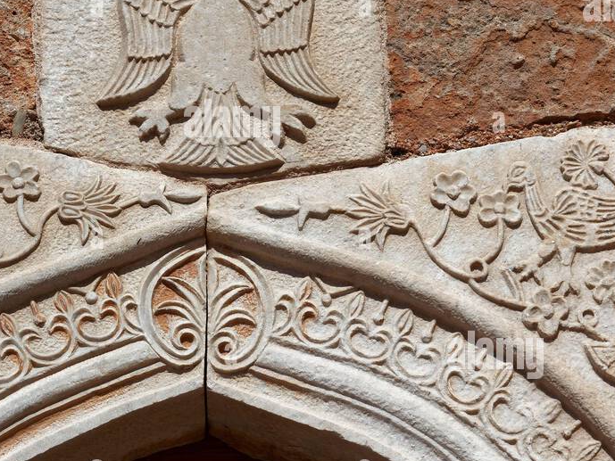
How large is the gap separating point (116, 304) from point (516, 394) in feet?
2.26

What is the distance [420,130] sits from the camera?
259cm

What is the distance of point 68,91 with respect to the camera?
256cm

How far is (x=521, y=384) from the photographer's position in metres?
2.46

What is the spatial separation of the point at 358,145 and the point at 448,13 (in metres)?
0.31

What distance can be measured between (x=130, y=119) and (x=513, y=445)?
860mm

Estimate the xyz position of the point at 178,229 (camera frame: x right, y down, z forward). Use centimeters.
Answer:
(-22, 0, 249)

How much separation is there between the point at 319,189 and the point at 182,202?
24 centimetres

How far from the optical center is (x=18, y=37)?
2592mm

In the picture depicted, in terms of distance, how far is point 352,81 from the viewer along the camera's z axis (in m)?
2.60

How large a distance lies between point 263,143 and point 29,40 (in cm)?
47

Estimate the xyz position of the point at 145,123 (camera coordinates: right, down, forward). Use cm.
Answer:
(-29, -19, 254)

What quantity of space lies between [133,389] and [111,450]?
13 cm

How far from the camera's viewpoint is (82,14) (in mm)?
2602

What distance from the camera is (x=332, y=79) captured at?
8.53ft

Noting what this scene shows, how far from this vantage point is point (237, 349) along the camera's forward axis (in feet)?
8.10

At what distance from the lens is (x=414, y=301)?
248 cm

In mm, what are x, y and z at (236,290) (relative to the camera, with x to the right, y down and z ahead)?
(-122, 103, 2502)
